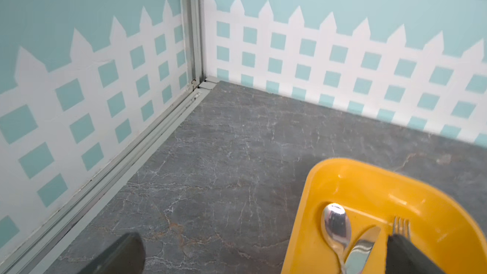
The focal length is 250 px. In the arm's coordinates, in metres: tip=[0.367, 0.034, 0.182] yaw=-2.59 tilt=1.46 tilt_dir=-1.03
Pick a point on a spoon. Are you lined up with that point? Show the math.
Spoon: at (337, 227)
Spot straight below the gripper: below the picture
Error right in the picture: about 0.103 m
Error up in the picture: about 0.109 m
Picture right, in the arm's axes = (cos(yaw), sin(yaw)) = (cos(-2.59), sin(-2.59)) = (-0.852, -0.524)
Picture up, in the arm's axes = (-sin(yaw), cos(yaw)) = (0.524, -0.852)
Move = error right * picture right + error up * picture up = 0.103 * (-0.852, -0.524) + 0.109 * (0.524, -0.852) = (-0.031, -0.147) m
New position = tip + move = (0.367, 0.034) + (-0.031, -0.147) = (0.336, -0.113) m
Length of the move = sqrt((-0.031)^2 + (-0.147)^2) = 0.150 m
Lined up (within 0.02 m)? 0.150 >= 0.02, so no
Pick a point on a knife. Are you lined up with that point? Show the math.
Knife: at (359, 254)
Spot straight below the gripper: below the picture
Error right in the picture: about 0.128 m
Error up in the picture: about 0.092 m
Picture right, in the arm's axes = (cos(yaw), sin(yaw)) = (cos(-2.59), sin(-2.59)) = (-0.852, -0.524)
Picture up, in the arm's axes = (-sin(yaw), cos(yaw)) = (0.524, -0.852)
Move = error right * picture right + error up * picture up = 0.128 * (-0.852, -0.524) + 0.092 * (0.524, -0.852) = (-0.061, -0.145) m
New position = tip + move = (0.367, 0.034) + (-0.061, -0.145) = (0.306, -0.111) m
Length of the move = sqrt((-0.061)^2 + (-0.145)^2) = 0.157 m
Lined up (within 0.02 m)? 0.157 >= 0.02, so no
